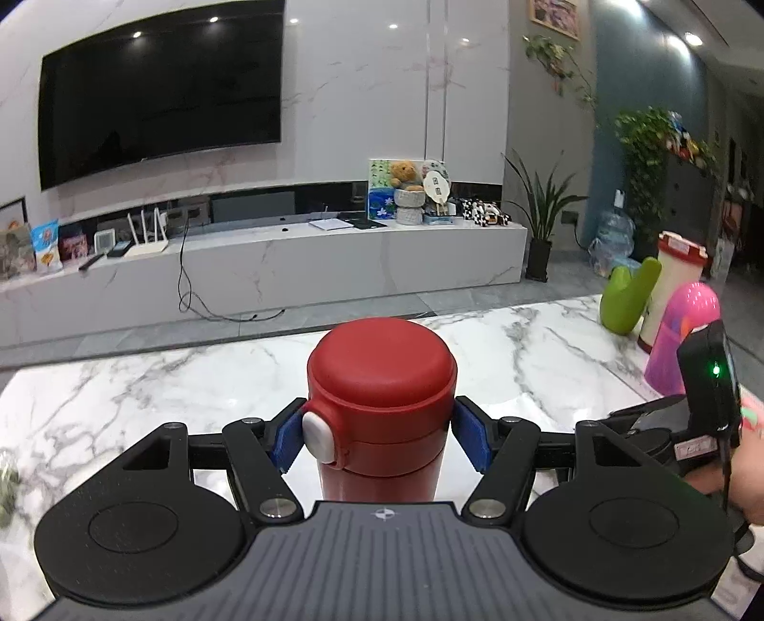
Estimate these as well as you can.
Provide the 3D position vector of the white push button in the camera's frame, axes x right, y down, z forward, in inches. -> (-0.9, 1.6, 4.8)
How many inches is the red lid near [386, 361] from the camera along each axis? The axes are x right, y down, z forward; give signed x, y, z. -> (0.0, 0.6, 4.9)
